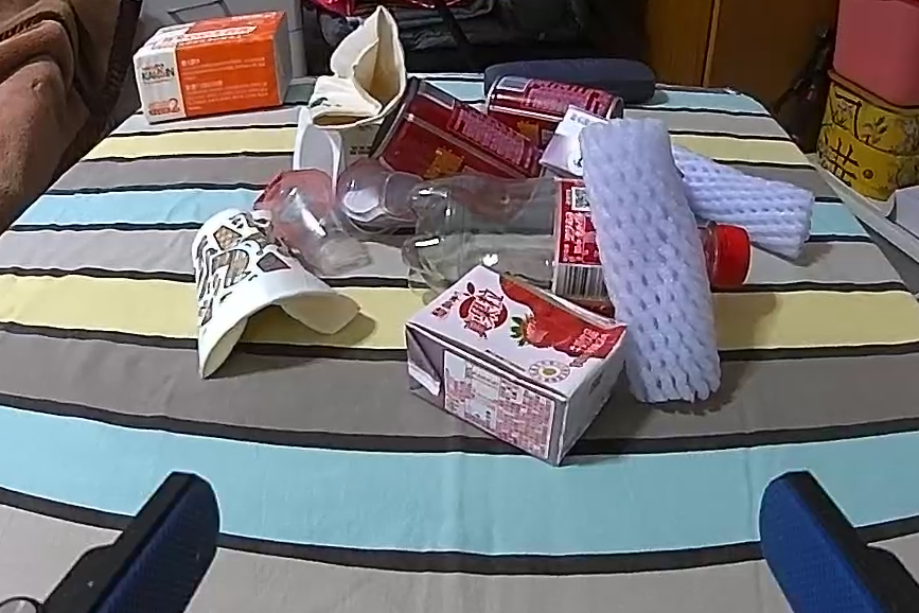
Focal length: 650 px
> How far should the jaws open to grab the strawberry milk carton at [506, 355]?
1) 1.6 inches
2) 3.0 inches
2) 3.0 inches
> Who's farther from the camera here, the orange box at [199, 68] or the strawberry milk carton at [506, 355]?
1) the orange box
2) the strawberry milk carton
1) the orange box
